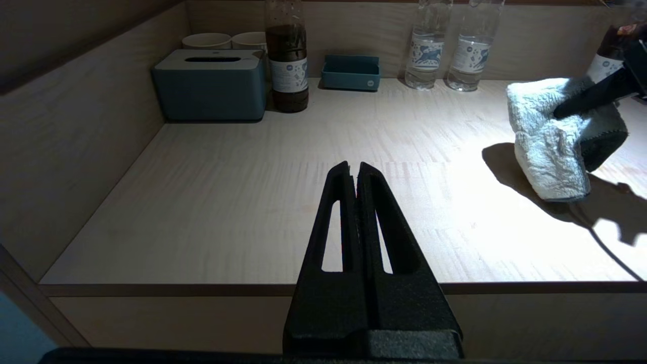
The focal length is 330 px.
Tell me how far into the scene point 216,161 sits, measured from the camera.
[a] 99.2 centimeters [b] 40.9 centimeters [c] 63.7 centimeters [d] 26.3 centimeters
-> [b] 40.9 centimeters
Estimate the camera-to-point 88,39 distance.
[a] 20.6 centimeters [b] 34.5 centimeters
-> [b] 34.5 centimeters
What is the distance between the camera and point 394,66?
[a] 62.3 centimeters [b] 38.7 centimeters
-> [a] 62.3 centimeters
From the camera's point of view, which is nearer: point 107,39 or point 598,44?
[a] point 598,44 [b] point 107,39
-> [b] point 107,39
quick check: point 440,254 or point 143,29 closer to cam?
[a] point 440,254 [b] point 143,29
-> [a] point 440,254
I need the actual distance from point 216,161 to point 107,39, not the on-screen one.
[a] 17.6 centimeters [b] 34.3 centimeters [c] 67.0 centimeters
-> [a] 17.6 centimeters
